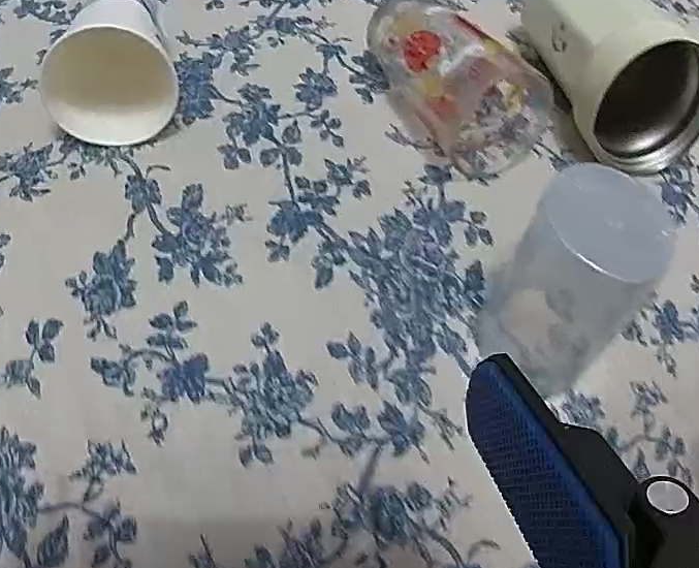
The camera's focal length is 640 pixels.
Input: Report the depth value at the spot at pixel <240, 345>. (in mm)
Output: approximately 256 mm
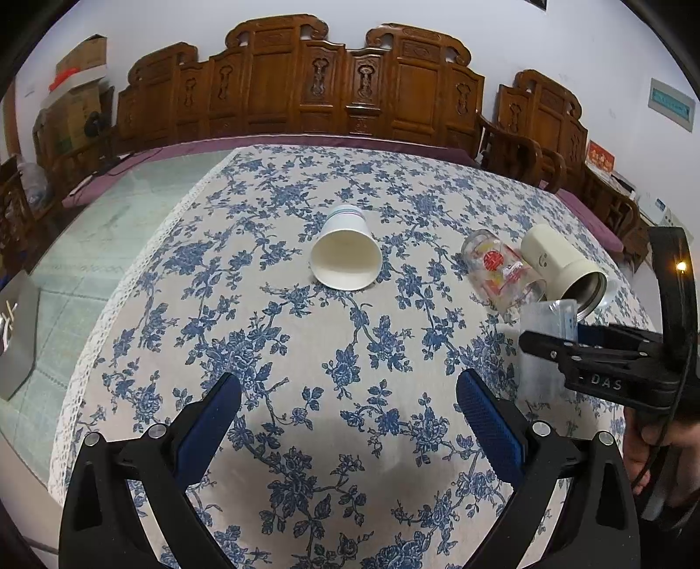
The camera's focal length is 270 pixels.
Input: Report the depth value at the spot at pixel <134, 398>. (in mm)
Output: approximately 170 mm
